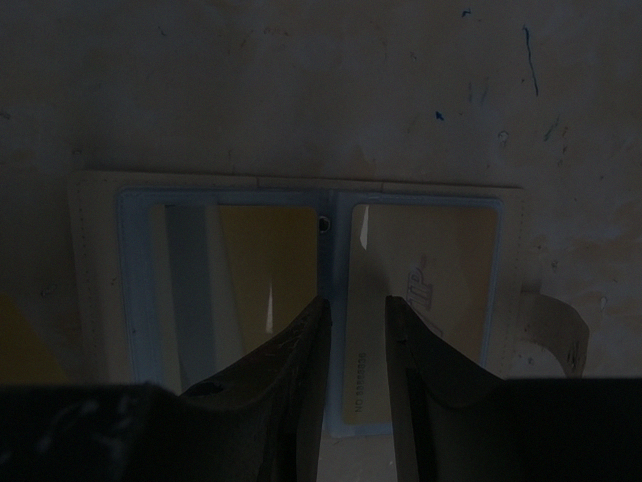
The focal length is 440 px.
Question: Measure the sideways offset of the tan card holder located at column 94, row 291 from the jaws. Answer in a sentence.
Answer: With respect to the gripper tips, the lateral displacement of the tan card holder located at column 94, row 291 is 93 mm left.

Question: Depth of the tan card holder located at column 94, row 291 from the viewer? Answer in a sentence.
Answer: The tan card holder located at column 94, row 291 has a depth from the camera of 151 mm.

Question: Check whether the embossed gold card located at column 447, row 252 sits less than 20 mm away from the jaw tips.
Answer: nope

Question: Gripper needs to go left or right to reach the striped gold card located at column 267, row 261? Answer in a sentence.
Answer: In this image, the striped gold card located at column 267, row 261 sits on the gripper's left.

